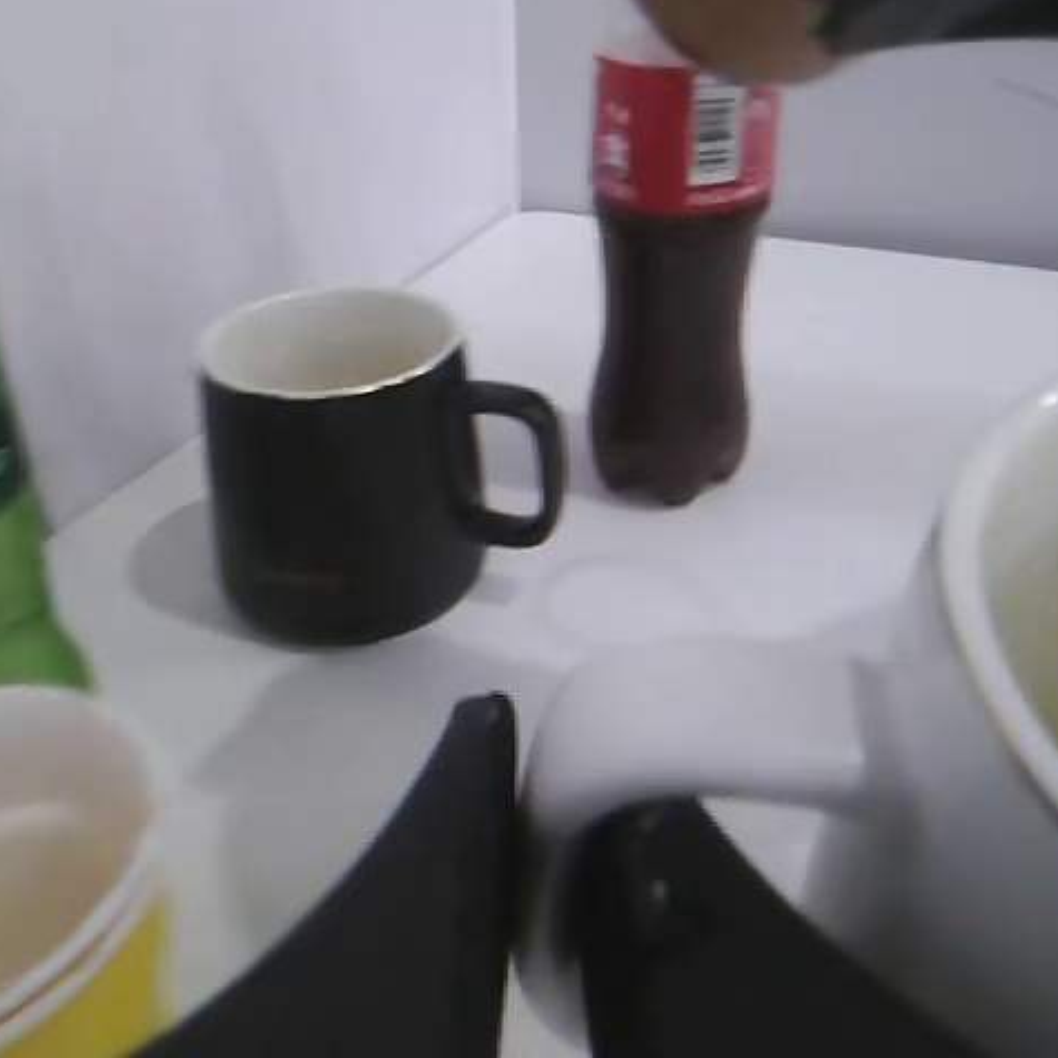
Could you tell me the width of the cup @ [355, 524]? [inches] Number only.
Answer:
4.2
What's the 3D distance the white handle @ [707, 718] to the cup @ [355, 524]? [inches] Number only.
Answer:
9.6
